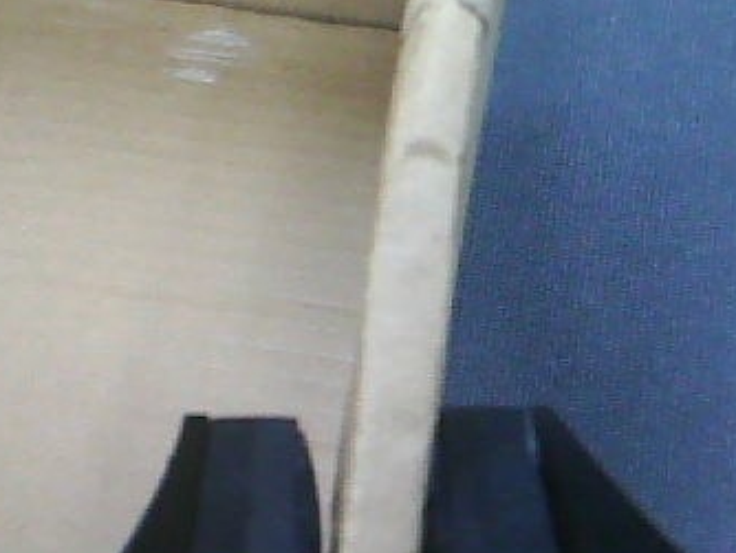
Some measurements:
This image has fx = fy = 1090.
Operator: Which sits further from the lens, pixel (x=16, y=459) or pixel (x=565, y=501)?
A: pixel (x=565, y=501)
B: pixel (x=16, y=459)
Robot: B
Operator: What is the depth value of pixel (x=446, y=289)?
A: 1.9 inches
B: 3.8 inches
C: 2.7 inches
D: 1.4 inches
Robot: B
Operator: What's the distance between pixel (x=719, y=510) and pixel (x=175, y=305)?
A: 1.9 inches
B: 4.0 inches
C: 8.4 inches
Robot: C
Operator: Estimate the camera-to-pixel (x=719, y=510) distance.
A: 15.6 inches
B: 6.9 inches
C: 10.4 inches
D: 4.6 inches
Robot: A
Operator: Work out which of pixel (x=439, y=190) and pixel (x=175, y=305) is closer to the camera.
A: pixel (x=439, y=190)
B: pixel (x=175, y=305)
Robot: A
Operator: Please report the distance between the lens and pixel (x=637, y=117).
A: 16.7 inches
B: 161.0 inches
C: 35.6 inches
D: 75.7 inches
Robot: A
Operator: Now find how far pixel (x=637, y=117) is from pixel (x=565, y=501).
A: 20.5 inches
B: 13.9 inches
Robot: B
